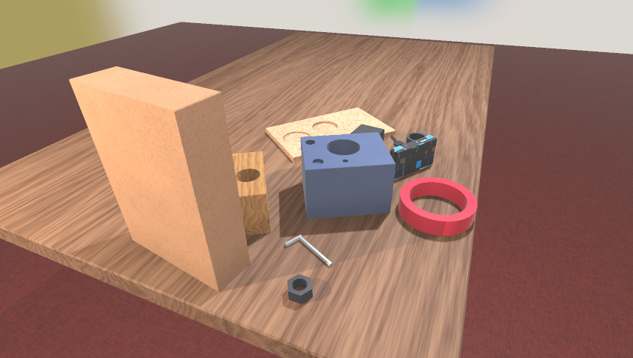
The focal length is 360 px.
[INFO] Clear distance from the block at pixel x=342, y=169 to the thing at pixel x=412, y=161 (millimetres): 21
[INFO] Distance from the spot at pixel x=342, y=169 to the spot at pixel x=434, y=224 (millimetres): 135
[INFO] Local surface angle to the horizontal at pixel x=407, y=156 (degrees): 90
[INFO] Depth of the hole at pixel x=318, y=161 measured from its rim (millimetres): 4
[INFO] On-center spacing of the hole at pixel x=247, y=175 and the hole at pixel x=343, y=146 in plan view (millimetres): 135
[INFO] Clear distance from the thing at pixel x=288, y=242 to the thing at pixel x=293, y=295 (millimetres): 34
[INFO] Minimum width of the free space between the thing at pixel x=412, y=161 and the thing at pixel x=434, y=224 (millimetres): 40
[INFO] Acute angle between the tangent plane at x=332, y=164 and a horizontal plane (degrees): 1
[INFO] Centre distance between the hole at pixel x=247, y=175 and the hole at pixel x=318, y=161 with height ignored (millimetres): 93
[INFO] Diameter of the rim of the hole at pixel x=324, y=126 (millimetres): 51
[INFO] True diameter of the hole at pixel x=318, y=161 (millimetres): 14
